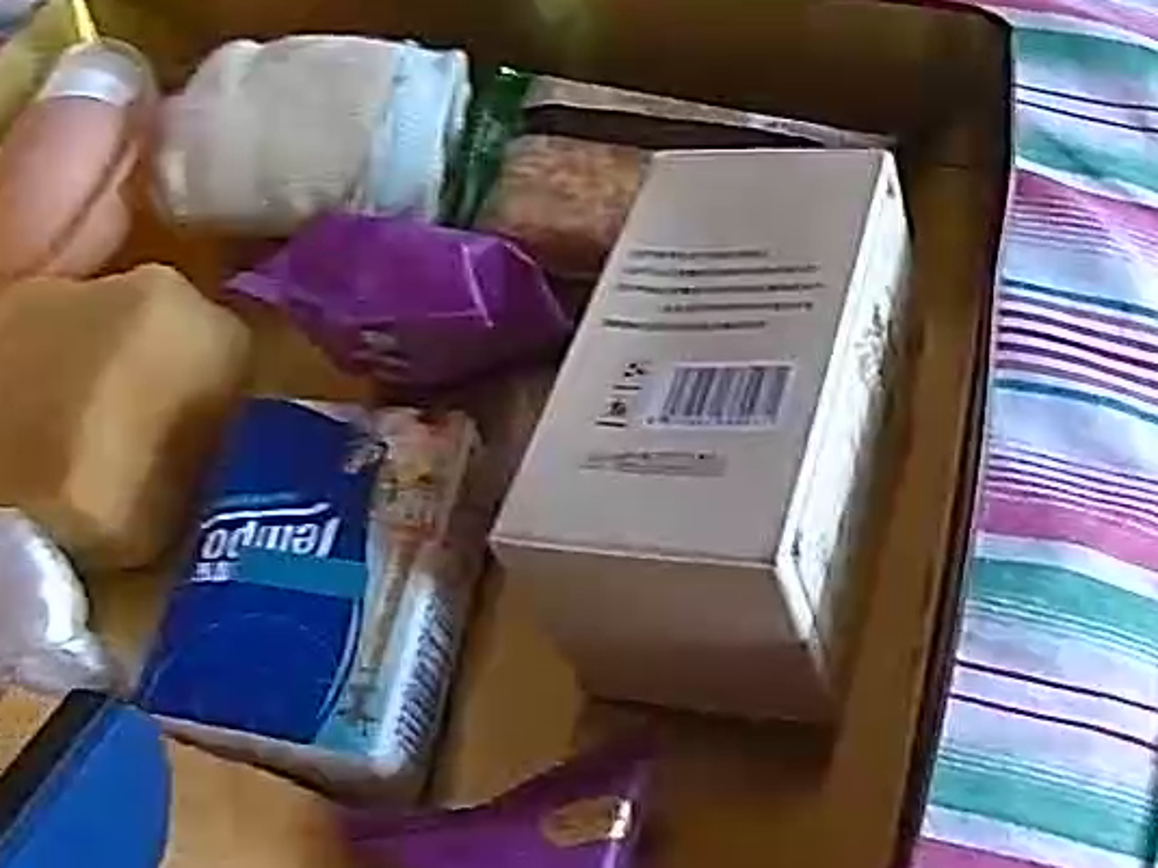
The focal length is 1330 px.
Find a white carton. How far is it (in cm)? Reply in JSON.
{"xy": [676, 531], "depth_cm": 20.0}
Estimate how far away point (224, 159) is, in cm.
29.3
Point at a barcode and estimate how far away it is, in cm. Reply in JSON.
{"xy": [711, 395], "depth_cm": 21.9}
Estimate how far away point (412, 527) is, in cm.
23.5
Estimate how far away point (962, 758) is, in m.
0.233
